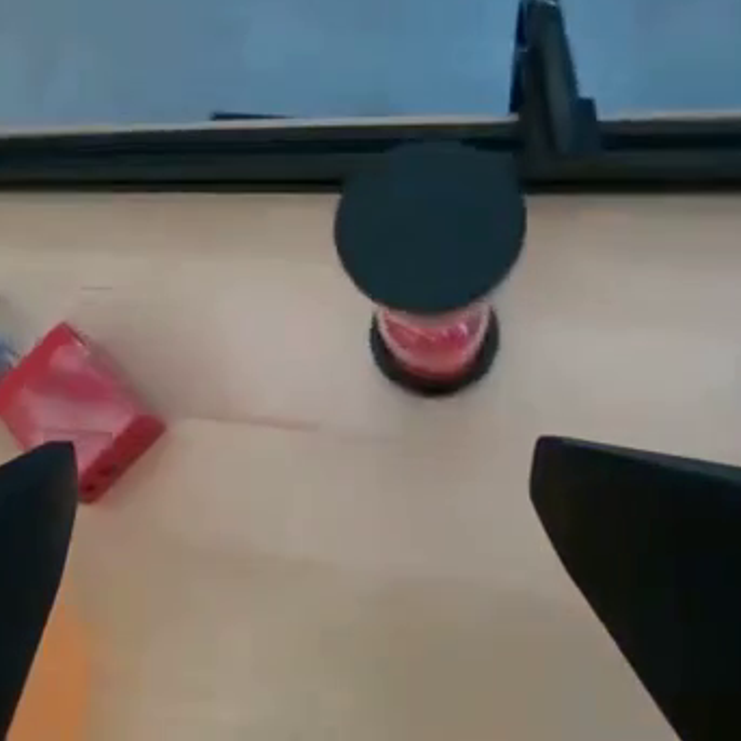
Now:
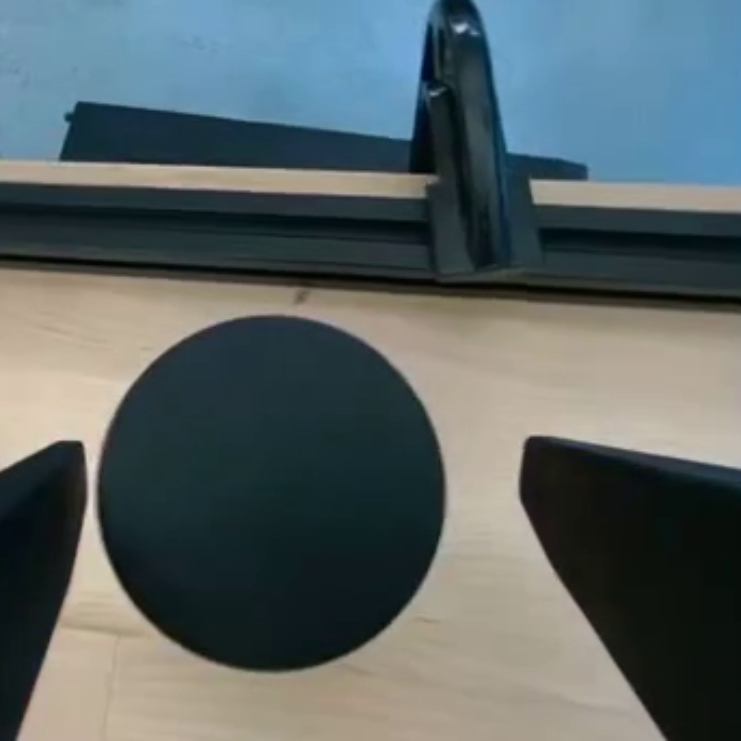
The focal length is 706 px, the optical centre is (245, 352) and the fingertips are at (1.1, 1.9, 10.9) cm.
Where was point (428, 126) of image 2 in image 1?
[520, 77]
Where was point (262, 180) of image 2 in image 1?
[384, 121]
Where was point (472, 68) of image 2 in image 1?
[549, 27]
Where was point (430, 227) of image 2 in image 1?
[522, 143]
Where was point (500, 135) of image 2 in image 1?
[570, 72]
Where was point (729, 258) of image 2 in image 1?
out of view
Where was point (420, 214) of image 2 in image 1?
[512, 134]
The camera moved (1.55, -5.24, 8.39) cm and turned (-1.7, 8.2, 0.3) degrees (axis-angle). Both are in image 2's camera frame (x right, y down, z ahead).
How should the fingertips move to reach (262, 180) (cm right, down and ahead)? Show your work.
In image 1: (384, 121)
Lens distortion: small
Without the rotation = (384, 121) rotated by (1.7, -8.2, -0.3) degrees = (281, 101)
Disparity in y = 101 - 180 = -79 px
Pixels from centre = 101 - 352 = -251 px
Depth = (focal length * move down - pixels from centre * move ahead) / disparity = (706 * (-5.24) - (-251) * 8.39) / (-79) = (-3699.44 - (-2105.89)) / (-79) = -1593.55 / (-79) = 20.2 cm
Right of the camera = (x - centre x) * depth / focal length = (262 - 245) * 20.2 / 706 = 0.5 cm
Down from the camera = (y - centre y) * depth / focal length = (180 - 352) * 20.2 / 706 = -4.9 cm
Offset = (right, down, depth) - fingertips = (0.5, -4.9, 20.2) - (1.1, 1.9, 10.9) = (-0.6, -6.8, 9.3) cm
Would closing now pinch that exact spot? no
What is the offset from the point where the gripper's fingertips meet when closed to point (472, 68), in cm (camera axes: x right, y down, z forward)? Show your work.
In image 1: (549, 27)
Lens distortion: small
Without the rotation = (549, 27) rotated by (1.7, -8.2, -0.3) degrees = (437, 17)
Disparity in y = 17 - 68 = -51 px
Pixels from centre = 17 - 352 = -335 px
Depth = (focal length * move down - pixels from centre * move ahead) / disparity = (706 * (-5.24) - (-335) * 8.39) / (-51) = (-3699.44 - (-2810.65)) / (-51) = -888.79 / (-51) = 17.4 cm
Right of the camera = (x - centre x) * depth / focal length = (472 - 245) * 17.4 / 706 = 5.6 cm
Down from the camera = (y - centre y) * depth / focal length = (68 - 352) * 17.4 / 706 = -7.0 cm
Offset = (right, down, depth) - fingertips = (5.6, -7.0, 17.4) - (1.1, 1.9, 10.9) = (4.5, -8.9, 6.5) cm
Would closing now pinch that exact spot? no
